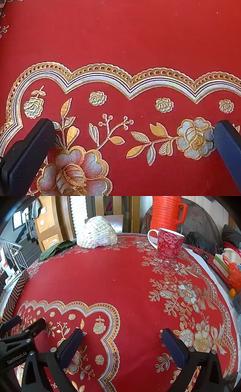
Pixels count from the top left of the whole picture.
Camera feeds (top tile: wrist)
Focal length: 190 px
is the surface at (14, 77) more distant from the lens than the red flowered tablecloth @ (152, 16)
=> No
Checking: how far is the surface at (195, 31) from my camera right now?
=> 15.4 centimetres.
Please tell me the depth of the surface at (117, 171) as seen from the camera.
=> 10.7 centimetres, roughly.
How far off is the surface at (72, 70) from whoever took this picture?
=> I'd say 14.2 centimetres.
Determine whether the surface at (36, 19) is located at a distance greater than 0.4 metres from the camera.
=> No
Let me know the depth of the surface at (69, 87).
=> About 13.5 centimetres.
